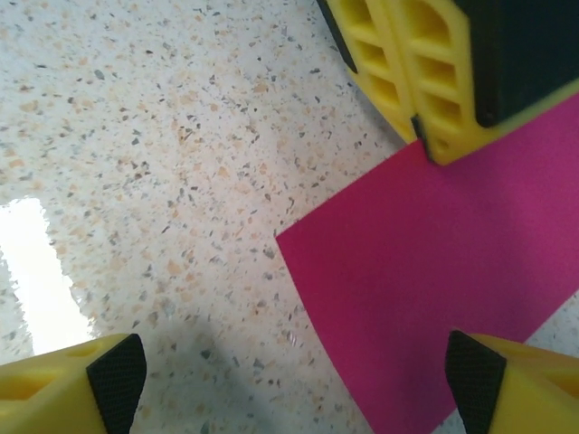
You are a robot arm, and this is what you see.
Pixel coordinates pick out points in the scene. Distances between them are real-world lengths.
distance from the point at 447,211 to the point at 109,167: 4.8 inches
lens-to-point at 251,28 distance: 5.7 inches
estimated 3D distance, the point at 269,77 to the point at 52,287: 4.2 inches
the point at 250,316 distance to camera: 4.8 inches
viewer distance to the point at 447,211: 5.1 inches
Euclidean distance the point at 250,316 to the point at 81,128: 3.5 inches
